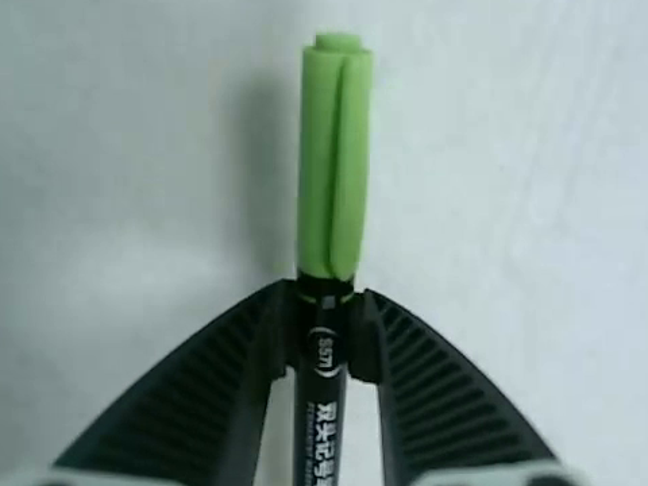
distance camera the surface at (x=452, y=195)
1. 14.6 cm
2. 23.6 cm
1
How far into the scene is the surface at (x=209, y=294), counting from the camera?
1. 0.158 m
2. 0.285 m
1
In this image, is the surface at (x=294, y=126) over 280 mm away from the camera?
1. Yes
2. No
2
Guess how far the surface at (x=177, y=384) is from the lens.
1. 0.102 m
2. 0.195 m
1
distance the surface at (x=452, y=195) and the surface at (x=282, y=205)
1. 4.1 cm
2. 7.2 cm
1
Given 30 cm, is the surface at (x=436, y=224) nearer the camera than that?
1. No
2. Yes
2
